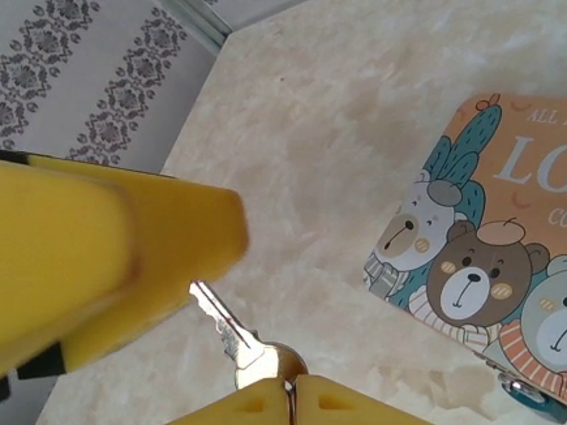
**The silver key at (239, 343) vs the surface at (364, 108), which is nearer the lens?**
The silver key at (239, 343)

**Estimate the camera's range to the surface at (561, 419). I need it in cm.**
24.6 centimeters

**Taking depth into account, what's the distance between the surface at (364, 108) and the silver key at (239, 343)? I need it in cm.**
38.4 centimeters

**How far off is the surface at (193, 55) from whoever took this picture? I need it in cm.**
85.0 centimeters

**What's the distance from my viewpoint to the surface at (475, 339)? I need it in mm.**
220 millimeters

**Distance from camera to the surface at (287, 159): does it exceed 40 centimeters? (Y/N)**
Y

